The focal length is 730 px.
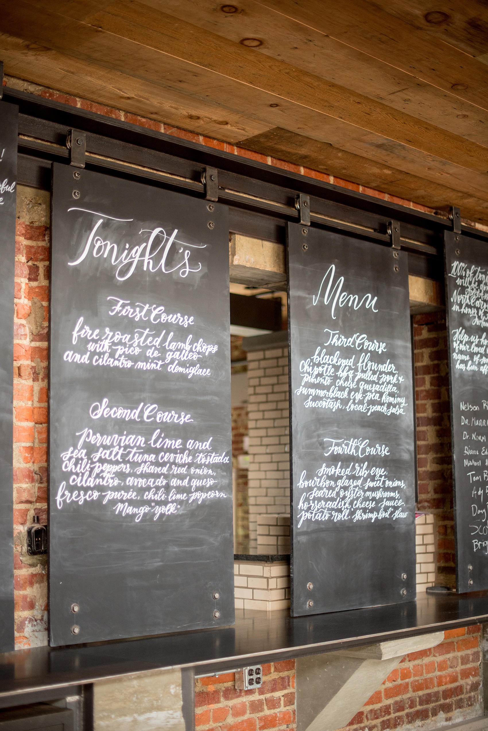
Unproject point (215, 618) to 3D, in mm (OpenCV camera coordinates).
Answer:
(-121, 1082, 3105)

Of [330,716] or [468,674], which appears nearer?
[330,716]

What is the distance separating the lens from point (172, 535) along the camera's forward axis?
3.01 metres

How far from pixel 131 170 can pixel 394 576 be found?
245 cm

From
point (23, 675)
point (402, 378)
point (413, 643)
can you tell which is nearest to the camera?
point (23, 675)

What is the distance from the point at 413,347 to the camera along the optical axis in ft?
15.8

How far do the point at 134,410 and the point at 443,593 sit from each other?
2.39m

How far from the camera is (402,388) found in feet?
13.3

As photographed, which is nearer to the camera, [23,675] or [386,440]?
[23,675]

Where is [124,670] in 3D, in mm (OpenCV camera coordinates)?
(-390, 991, 2365)

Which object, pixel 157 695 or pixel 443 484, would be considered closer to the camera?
pixel 157 695

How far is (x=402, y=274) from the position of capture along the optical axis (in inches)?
163

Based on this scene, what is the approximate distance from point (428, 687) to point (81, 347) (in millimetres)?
2982

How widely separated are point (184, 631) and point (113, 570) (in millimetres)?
444

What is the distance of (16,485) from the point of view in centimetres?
271

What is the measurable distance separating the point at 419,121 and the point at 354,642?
232 cm

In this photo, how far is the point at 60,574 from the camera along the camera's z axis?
2.67 meters

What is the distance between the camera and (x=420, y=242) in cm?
445

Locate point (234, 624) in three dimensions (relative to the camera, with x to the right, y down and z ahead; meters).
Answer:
(-0.04, 1.16, 3.26)

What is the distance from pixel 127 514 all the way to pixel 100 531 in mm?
132

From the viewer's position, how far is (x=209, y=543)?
3121 millimetres

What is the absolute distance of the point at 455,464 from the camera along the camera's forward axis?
425 cm

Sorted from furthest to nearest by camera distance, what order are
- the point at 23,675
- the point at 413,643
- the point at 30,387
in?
the point at 413,643 → the point at 30,387 → the point at 23,675
